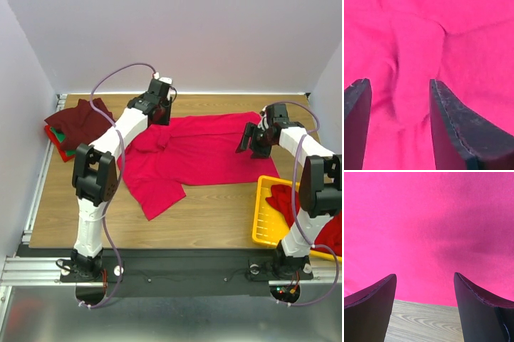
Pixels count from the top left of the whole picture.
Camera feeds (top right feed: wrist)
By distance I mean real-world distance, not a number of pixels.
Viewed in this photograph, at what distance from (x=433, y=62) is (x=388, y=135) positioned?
0.079 metres

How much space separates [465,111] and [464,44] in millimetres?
174

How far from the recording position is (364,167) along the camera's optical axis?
29.1 cm

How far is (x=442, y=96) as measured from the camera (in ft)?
0.387

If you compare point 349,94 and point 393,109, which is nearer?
point 349,94

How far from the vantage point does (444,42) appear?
268 millimetres

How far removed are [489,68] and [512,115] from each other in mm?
47

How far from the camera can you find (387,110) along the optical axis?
276mm

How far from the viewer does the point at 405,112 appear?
0.895 feet

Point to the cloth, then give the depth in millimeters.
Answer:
(414,55), 264 millimeters

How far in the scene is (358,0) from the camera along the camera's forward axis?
26.0cm

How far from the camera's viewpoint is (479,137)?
3.23 inches

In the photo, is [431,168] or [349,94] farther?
[431,168]

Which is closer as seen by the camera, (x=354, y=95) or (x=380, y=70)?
(x=354, y=95)

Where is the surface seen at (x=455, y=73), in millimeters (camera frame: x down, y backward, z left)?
(-11, -275, -23)

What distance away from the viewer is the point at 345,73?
272 mm

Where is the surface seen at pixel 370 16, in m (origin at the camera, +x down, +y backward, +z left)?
(-0.059, -0.264, 0.050)

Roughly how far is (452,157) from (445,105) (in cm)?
3.3
